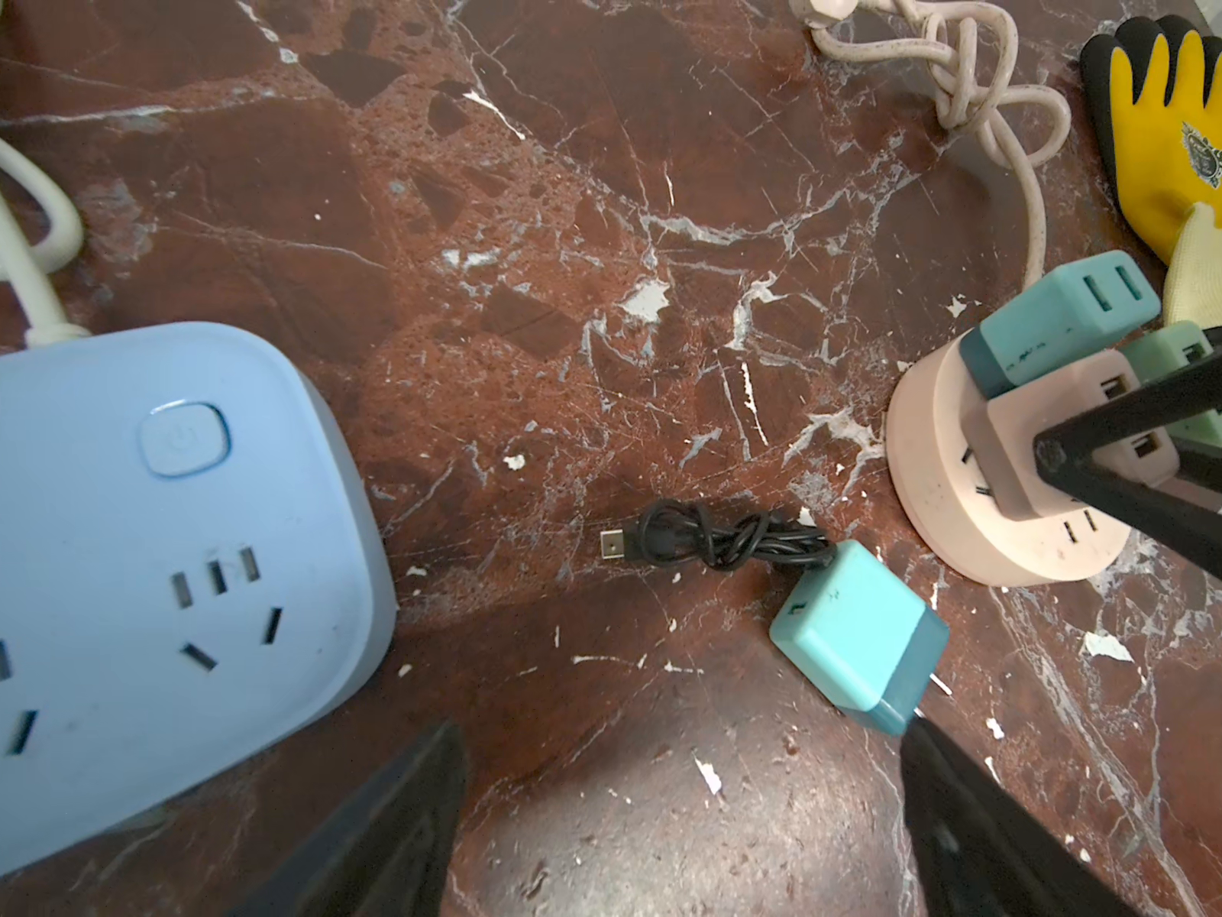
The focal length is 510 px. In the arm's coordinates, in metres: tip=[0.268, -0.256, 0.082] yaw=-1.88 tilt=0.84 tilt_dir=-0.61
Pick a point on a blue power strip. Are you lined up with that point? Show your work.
Blue power strip: pixel (152, 556)
Where the gripper would land, going straight down: (608, 704)
Offset right in the image ≈ -0.107 m
Offset up in the image ≈ 0.034 m
Image right, in the arm's axes = (cos(yaw), sin(yaw)) = (cos(-1.88), sin(-1.88)) = (-0.304, -0.953)
Image up, in the arm's axes = (-sin(yaw), cos(yaw)) = (0.953, -0.304)
Move = offset right * image right + offset up * image up = -0.107 * (-0.304, -0.953) + 0.034 * (0.953, -0.304) = (0.065, 0.092) m
New position = tip + move = (0.268, -0.256) + (0.065, 0.092) = (0.333, -0.164) m
Distance to move = sqrt(0.065^2 + 0.092^2) = 0.113 m
Lined up (within 0.02 m)? 0.113 >= 0.02, so no
